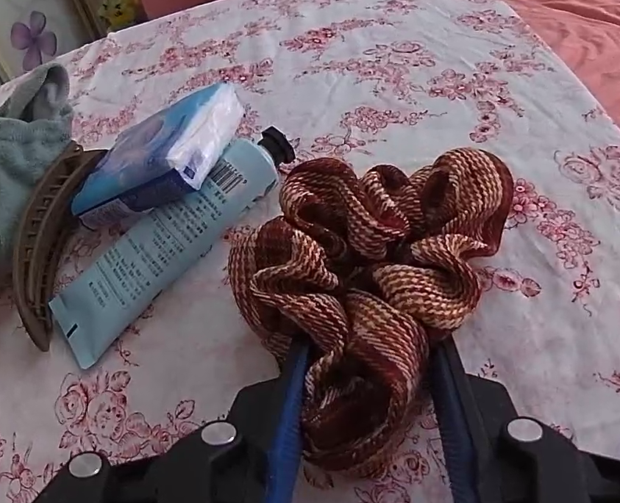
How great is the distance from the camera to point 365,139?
7.45 inches

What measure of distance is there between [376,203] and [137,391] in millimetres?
97

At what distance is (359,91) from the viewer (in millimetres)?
214

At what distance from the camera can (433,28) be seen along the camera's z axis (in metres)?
0.245

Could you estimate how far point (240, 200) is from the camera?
164mm

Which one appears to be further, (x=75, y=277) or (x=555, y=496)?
(x=75, y=277)

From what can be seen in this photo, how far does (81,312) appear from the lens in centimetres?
15.4

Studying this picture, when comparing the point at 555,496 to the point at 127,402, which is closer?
the point at 555,496

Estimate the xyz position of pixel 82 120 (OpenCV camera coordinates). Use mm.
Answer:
(-154, -84, 267)

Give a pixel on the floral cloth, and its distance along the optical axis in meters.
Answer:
(393, 51), 0.233 meters

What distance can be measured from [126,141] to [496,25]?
221 mm

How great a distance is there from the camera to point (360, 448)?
9.9 centimetres

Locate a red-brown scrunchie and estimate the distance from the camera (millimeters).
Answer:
(371,242), 116 millimeters

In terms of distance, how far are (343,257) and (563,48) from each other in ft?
2.515

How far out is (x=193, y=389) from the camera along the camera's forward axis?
0.135 metres

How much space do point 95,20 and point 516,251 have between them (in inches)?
94.97

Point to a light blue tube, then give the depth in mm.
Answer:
(165, 250), 155 mm

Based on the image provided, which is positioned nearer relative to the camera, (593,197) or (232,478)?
(232,478)

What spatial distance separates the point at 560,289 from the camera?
127 millimetres

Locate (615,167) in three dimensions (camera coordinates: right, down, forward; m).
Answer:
(0.122, -0.034, 0.151)
